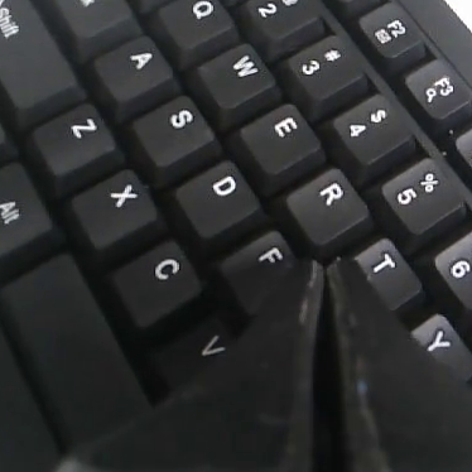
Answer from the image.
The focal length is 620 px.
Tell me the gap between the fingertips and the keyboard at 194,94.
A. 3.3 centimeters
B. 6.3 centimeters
B
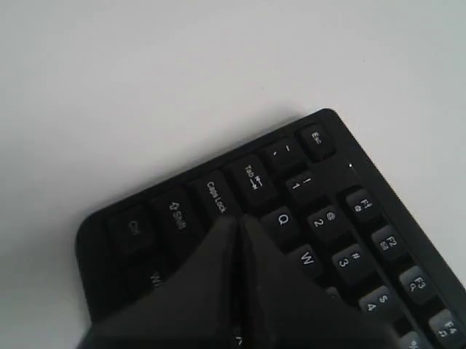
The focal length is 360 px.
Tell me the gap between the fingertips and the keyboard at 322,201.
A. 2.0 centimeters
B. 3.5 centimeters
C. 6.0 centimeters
C
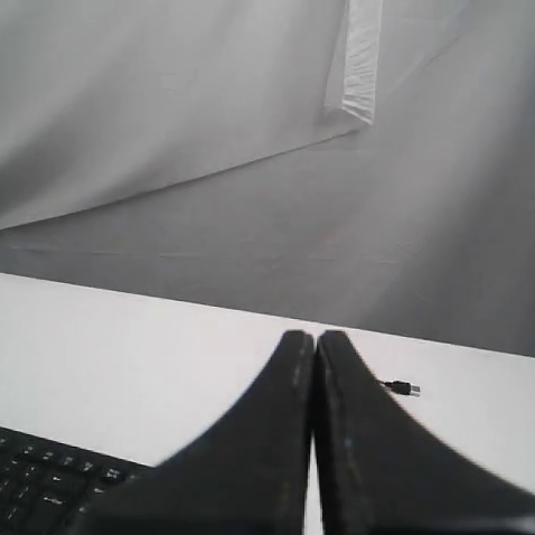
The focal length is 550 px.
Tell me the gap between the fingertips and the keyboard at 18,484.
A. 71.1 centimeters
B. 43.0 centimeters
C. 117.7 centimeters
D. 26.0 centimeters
B
